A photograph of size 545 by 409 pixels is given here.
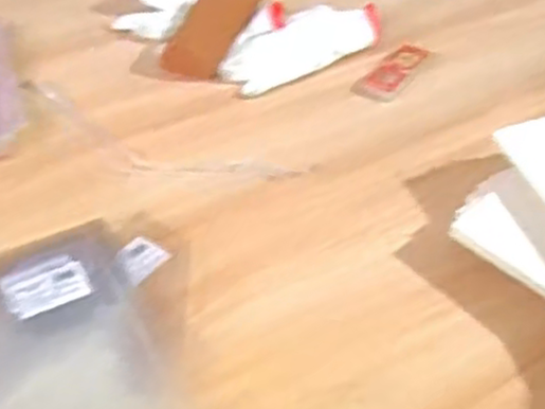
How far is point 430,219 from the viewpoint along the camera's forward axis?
27.44 inches

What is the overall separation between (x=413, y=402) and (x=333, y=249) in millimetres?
161

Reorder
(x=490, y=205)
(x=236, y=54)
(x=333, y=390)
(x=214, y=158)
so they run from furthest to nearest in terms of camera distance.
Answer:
(x=236, y=54) → (x=214, y=158) → (x=490, y=205) → (x=333, y=390)

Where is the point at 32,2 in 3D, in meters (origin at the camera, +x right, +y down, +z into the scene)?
(-0.297, -0.250, 0.974)

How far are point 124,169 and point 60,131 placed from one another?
3.33 inches

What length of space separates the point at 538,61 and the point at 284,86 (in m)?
0.299

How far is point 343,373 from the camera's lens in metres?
0.595

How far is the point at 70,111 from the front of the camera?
0.809 m

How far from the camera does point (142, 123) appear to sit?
79.6cm

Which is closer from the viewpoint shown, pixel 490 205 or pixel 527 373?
pixel 527 373

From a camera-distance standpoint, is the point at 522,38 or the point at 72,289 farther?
the point at 522,38

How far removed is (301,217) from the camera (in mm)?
701

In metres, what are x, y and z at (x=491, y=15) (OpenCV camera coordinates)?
(0.279, -0.240, 0.964)

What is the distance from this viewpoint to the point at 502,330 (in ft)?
2.022

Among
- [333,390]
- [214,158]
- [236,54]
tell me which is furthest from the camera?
[236,54]

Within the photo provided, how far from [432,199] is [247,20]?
1.039 ft

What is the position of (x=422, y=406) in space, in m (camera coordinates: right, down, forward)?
(0.115, 0.154, 0.570)

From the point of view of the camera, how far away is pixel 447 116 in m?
0.790

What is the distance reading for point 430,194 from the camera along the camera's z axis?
0.720 metres

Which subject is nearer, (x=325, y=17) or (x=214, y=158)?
(x=214, y=158)

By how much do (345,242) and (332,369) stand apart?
0.131 m

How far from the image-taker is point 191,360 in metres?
0.604

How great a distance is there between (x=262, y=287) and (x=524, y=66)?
1.406 ft
